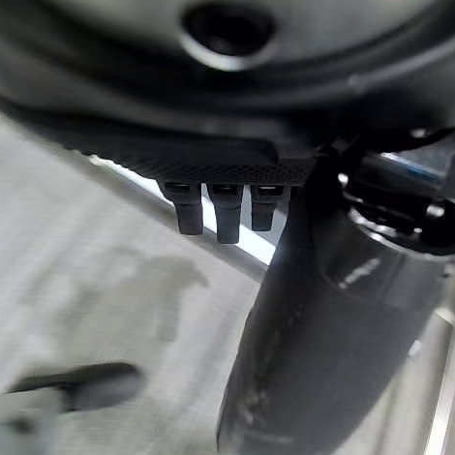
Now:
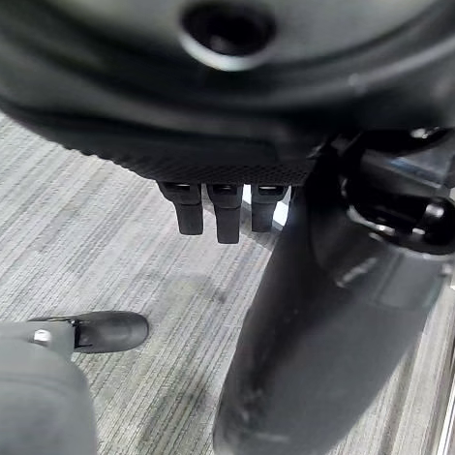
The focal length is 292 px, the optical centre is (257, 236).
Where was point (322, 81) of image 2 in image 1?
on the gripper
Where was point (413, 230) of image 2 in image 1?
on the gripper
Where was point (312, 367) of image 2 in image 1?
on the gripper
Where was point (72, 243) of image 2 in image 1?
[59, 293]
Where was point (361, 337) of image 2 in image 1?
on the gripper
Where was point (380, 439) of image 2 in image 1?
out of view
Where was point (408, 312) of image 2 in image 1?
on the gripper
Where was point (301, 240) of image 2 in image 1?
on the gripper
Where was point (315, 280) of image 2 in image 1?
on the gripper
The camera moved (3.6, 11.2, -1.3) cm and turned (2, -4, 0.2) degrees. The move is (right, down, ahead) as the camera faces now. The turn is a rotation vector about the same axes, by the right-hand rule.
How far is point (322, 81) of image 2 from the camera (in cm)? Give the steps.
Same point in image 1: it moves with the camera, so can't triangulate
Depth by eye ≈ 5.0 cm
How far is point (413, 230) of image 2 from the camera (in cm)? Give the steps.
Same point in image 1: it moves with the camera, so can't triangulate
Depth by eye ≈ 6.2 cm
